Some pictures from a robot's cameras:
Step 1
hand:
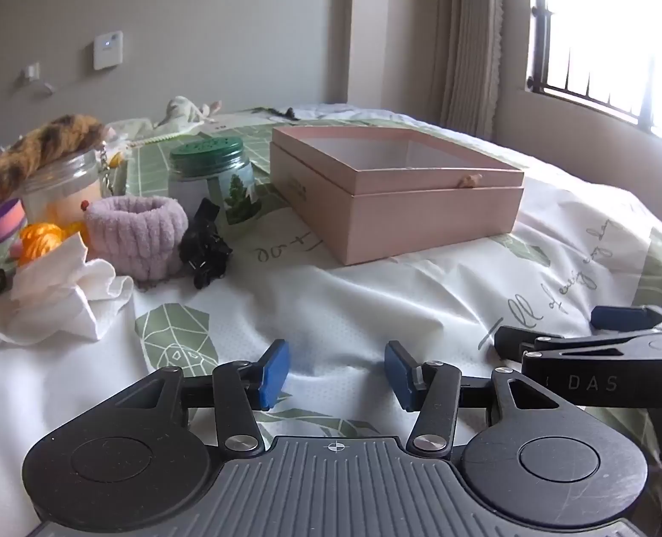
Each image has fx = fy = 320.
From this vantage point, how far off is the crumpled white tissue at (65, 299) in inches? 5.1
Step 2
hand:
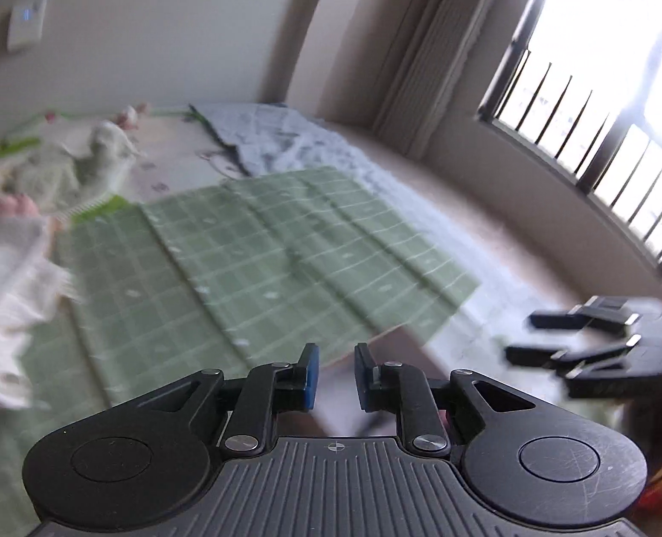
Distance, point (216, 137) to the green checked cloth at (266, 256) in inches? 20.1
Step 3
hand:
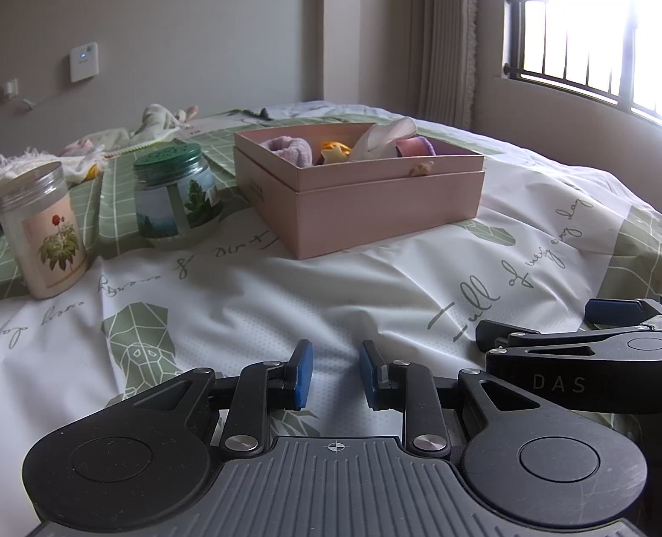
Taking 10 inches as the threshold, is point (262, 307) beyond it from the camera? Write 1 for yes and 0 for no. 0
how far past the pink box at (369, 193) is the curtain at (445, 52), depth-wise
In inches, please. 46.4
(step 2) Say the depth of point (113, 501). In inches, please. 1.4
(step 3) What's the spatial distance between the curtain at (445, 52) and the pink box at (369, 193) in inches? 69.2
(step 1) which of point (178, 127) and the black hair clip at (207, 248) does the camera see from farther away point (178, 127)
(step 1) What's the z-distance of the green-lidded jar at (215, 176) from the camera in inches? 8.9
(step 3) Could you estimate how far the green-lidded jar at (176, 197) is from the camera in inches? 9.2
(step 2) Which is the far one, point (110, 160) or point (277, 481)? point (110, 160)
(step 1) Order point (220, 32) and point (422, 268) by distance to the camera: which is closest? point (422, 268)
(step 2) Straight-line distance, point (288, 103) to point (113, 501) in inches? 58.6
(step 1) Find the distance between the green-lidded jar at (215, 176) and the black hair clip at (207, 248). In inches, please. 2.4
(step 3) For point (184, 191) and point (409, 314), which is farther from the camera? point (184, 191)
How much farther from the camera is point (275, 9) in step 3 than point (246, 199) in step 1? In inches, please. 34.4
